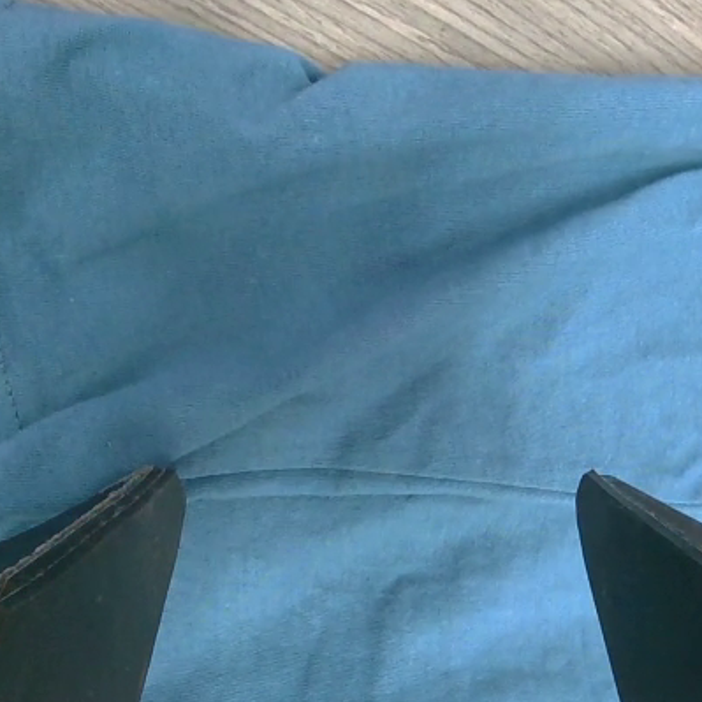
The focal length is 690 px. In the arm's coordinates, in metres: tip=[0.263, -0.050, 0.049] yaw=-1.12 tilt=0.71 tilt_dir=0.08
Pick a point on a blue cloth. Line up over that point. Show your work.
Blue cloth: at (386, 299)
Where the gripper would land: (345, 449)
Offset right in the image: about 0.010 m
Offset up in the image: about 0.037 m
Image right, in the arm's axes = (cos(yaw), sin(yaw)) = (cos(-1.12), sin(-1.12)) = (0.436, -0.900)
Image up, in the arm's axes = (-sin(yaw), cos(yaw)) = (0.900, 0.436)
Move = offset right * image right + offset up * image up = 0.010 * (0.436, -0.900) + 0.037 * (0.900, 0.436) = (0.038, 0.007) m
New position = tip + move = (0.263, -0.050) + (0.038, 0.007) = (0.301, -0.043) m
Distance to move = sqrt(0.038^2 + 0.007^2) = 0.039 m
Already lined up (within 0.02 m)? 0.039 >= 0.02, so no
